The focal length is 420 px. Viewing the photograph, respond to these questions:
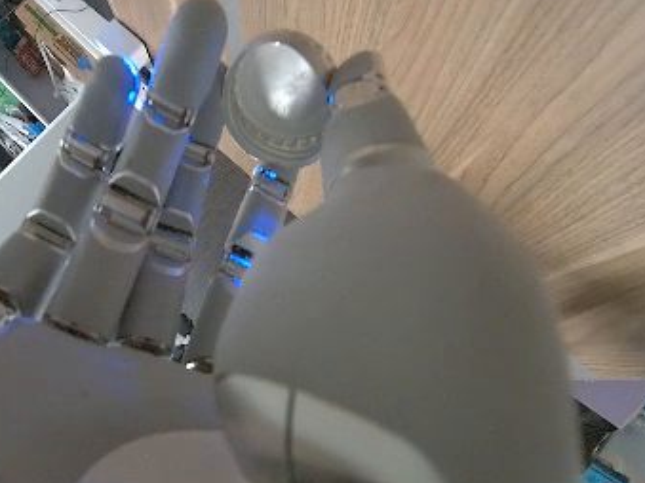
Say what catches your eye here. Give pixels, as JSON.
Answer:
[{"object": "round silver metal bottle cap", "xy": [278, 84]}]

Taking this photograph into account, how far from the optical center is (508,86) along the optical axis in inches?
11.17

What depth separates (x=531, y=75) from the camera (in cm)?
27.0

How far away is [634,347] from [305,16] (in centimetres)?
35.4

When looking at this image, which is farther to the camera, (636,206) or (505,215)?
(505,215)

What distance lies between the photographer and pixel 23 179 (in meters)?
1.387

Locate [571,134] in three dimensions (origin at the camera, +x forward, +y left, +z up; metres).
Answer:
(0.284, -0.136, 0.057)

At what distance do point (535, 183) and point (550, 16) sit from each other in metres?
0.117

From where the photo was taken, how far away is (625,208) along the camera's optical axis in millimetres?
303

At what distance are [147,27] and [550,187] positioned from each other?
1.672ft

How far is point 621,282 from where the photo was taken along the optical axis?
0.353 m

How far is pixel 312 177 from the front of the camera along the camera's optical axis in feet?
1.838

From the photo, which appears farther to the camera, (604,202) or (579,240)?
(579,240)

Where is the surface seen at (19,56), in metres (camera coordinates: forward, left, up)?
(1.757, 1.452, 0.835)

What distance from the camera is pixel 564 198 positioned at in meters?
0.326

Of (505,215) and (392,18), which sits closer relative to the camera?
(392,18)

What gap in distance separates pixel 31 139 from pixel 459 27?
1.720 m

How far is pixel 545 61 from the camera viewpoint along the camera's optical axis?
26.0 centimetres
